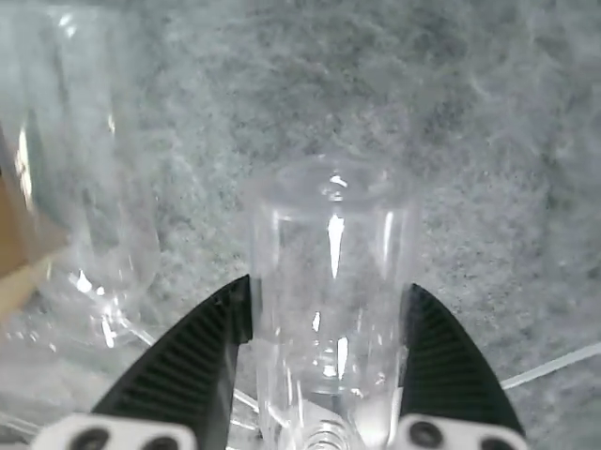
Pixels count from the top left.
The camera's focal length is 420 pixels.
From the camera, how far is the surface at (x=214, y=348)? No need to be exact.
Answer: 10 centimetres.
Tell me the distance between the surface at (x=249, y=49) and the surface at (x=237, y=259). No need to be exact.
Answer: 8 centimetres.
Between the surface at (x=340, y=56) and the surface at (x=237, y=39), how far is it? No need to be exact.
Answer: 4 centimetres.
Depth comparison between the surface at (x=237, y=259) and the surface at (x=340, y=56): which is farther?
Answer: The surface at (x=237, y=259).
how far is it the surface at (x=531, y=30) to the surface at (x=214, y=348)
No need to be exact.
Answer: 13 centimetres.
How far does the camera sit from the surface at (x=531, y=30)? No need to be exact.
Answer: 13 centimetres.
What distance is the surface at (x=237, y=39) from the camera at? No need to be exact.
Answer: 14 centimetres.
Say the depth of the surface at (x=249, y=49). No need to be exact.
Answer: 14 centimetres.
